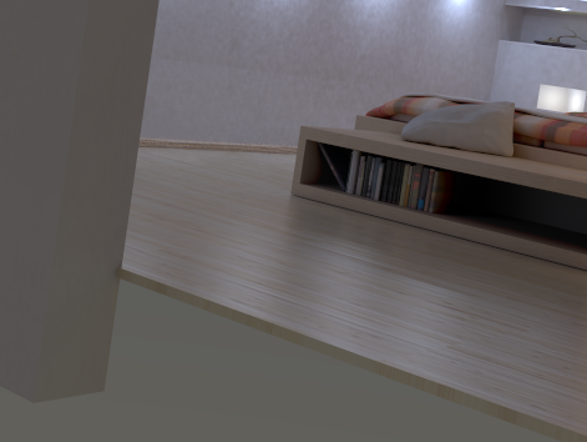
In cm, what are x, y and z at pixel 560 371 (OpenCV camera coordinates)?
(59, 33, 245)

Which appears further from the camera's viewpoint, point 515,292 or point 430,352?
point 515,292

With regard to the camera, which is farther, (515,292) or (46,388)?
(515,292)

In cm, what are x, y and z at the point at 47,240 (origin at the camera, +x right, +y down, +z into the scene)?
(-60, 4, 274)

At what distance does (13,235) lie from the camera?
2.83 m

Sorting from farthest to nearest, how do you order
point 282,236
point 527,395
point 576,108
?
point 576,108, point 282,236, point 527,395

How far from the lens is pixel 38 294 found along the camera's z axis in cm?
277

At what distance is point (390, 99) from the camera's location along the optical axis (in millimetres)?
7449

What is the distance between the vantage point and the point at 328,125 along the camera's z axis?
23.0 ft

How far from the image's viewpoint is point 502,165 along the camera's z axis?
4.17 metres

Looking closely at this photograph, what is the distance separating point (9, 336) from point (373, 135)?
2.36 m

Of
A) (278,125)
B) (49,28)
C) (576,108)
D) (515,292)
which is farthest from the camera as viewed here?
(576,108)

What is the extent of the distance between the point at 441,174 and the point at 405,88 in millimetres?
3199

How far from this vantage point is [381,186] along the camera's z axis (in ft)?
15.1

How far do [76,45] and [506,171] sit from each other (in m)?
1.97

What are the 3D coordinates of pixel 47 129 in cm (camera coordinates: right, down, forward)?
(-60, -23, 274)

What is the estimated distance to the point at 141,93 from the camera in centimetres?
281

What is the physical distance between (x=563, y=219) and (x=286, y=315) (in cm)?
226

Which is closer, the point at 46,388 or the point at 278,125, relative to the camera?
the point at 46,388

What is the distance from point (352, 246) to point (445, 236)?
2.19ft

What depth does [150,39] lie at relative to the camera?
2794 mm

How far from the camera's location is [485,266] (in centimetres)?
369

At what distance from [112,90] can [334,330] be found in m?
0.81
